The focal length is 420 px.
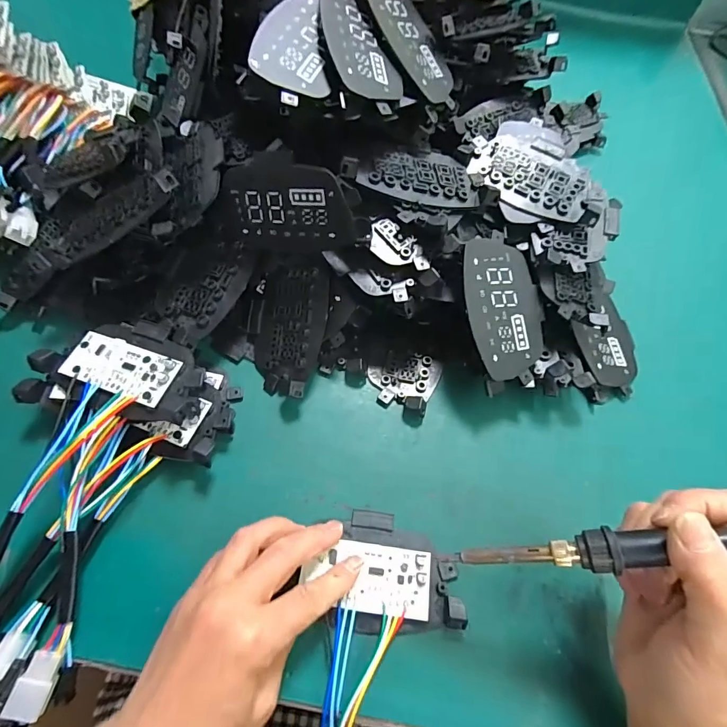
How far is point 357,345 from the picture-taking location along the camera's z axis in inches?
14.01

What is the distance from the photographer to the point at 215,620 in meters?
0.206

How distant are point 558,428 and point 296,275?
9.40 inches

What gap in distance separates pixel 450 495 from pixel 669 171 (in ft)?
1.616

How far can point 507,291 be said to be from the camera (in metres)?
0.314

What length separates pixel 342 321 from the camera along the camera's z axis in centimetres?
32.5

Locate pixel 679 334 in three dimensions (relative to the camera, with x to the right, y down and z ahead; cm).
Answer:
(32.8, -3.0, 43.6)

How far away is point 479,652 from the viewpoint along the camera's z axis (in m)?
0.255

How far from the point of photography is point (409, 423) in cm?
32.7

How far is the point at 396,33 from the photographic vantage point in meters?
0.315

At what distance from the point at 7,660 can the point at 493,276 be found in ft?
1.235

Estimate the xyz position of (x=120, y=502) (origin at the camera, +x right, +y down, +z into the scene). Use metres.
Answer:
(-0.162, 0.092, 0.280)

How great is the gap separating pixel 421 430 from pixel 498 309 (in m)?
0.108

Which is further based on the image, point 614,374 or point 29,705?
point 614,374

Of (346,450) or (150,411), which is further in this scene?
(346,450)

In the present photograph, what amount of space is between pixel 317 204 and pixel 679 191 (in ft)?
1.484

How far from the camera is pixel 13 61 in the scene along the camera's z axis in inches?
15.33

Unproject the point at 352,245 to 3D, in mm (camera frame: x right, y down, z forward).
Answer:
(-8, -86, 307)

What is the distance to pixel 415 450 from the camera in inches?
12.45

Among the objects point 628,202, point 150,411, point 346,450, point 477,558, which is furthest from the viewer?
point 628,202

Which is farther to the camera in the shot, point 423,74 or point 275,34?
point 423,74

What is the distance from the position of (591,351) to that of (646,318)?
0.176 metres

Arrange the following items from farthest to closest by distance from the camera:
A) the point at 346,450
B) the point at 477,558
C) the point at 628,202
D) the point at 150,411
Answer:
the point at 628,202, the point at 346,450, the point at 150,411, the point at 477,558
